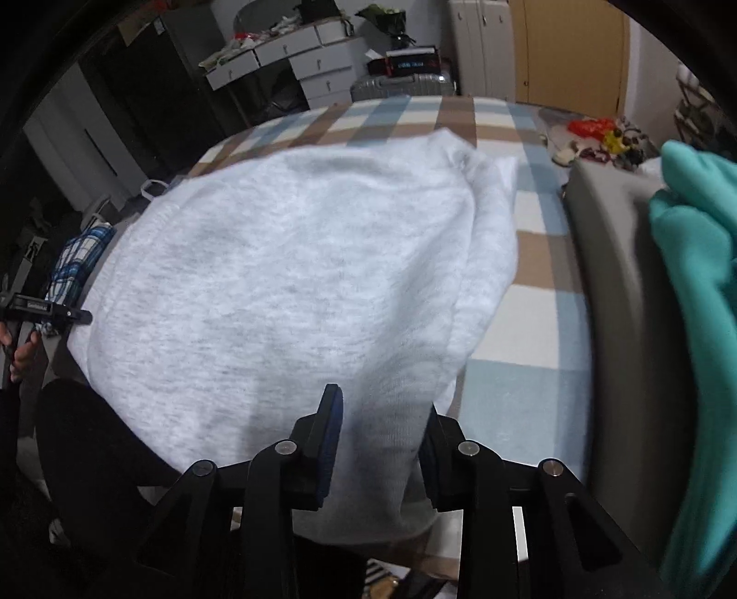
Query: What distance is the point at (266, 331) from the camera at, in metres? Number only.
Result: 0.174
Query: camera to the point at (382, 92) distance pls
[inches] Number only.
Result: 37.6
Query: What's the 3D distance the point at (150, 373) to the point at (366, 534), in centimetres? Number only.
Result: 17.6
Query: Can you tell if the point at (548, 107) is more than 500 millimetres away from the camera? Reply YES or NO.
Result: YES
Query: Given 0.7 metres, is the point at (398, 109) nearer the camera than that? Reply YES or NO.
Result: YES
